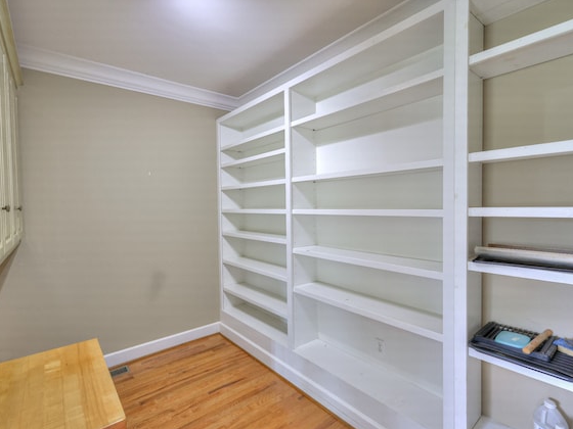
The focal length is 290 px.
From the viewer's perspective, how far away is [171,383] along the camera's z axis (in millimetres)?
2212

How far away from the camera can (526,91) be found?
1.36 meters

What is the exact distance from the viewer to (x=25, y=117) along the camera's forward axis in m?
2.03

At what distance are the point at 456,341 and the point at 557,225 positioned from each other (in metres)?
0.66

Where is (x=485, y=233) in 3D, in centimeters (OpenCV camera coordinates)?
(98, 9, 147)

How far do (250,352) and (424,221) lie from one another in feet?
6.35

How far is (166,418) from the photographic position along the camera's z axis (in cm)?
185

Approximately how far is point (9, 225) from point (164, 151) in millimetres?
1432

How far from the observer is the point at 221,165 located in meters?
2.97

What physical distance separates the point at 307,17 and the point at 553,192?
161cm

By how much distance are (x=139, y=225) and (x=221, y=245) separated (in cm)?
84

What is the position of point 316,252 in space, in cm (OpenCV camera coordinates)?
(21, 27, 204)

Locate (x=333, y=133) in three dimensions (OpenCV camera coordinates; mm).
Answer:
(346, -616, 2180)

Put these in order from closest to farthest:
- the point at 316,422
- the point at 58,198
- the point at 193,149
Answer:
1. the point at 316,422
2. the point at 58,198
3. the point at 193,149

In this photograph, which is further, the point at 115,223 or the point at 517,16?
the point at 115,223

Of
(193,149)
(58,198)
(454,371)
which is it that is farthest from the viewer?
(193,149)

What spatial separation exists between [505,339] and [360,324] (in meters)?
0.92

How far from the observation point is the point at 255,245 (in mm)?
3043

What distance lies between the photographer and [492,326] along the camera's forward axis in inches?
55.5

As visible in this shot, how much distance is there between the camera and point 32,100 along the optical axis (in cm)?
205

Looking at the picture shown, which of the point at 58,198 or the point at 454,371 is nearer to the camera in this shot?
the point at 454,371

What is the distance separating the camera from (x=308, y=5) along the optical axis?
168 centimetres

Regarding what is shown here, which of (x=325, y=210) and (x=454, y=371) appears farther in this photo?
(x=325, y=210)
